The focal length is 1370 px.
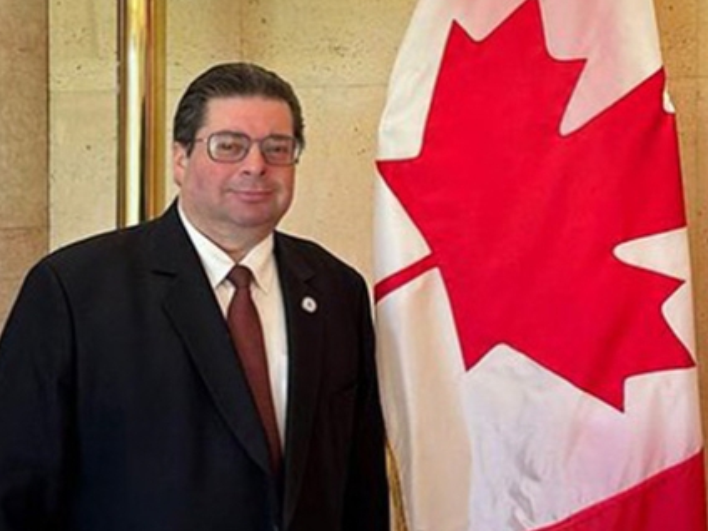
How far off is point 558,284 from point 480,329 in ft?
0.49

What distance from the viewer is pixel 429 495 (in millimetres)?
2265

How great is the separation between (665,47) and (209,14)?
0.99 metres

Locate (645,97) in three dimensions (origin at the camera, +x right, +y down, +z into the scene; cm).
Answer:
(46, -27, 218)

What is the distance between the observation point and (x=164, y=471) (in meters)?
1.82

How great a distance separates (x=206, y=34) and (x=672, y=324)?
1.26m

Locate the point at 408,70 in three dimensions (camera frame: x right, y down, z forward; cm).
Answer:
(9, -33, 231)

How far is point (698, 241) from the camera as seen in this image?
247 cm

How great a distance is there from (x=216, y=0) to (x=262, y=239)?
110 centimetres

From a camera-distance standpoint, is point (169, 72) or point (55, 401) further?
point (169, 72)

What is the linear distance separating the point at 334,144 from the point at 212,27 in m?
0.38

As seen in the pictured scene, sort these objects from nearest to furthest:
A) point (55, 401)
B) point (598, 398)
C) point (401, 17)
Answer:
point (55, 401) < point (598, 398) < point (401, 17)

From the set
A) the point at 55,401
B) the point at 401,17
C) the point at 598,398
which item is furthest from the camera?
the point at 401,17

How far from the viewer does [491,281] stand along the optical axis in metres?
2.23

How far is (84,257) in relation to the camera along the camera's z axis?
1896 millimetres

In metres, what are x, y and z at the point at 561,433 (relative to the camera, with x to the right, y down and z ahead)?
(0.33, 0.27, 2.19)

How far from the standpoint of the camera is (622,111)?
2181 mm

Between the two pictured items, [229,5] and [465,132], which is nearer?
[465,132]

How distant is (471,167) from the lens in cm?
224

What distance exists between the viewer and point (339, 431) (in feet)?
6.64

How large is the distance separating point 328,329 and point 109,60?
3.91 ft

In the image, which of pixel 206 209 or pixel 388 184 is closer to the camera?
pixel 206 209

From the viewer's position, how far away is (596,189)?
2182 mm
